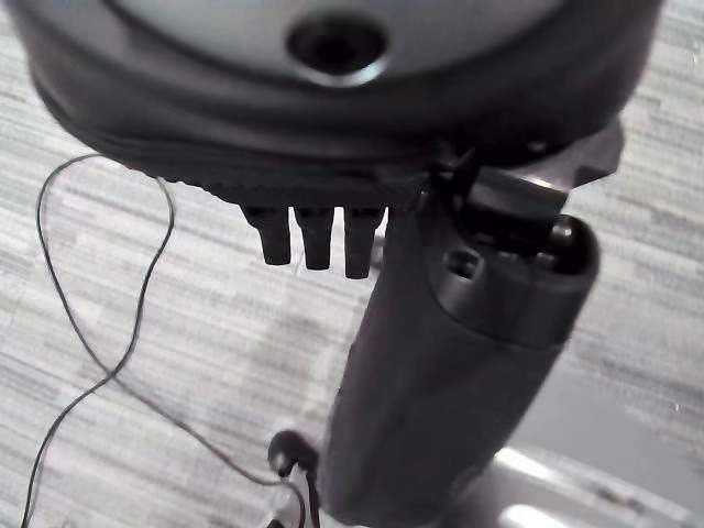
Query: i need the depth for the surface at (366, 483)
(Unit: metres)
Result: About 0.114 metres.
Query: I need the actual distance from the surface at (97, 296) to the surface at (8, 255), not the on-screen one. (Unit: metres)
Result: About 0.207 metres.
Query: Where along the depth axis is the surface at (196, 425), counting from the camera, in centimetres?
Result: About 57.8 centimetres.
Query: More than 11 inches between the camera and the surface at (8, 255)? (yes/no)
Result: Yes.
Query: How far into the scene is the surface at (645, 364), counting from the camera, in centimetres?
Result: About 57.0 centimetres.
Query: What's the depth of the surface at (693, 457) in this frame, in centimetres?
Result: About 55.0 centimetres.
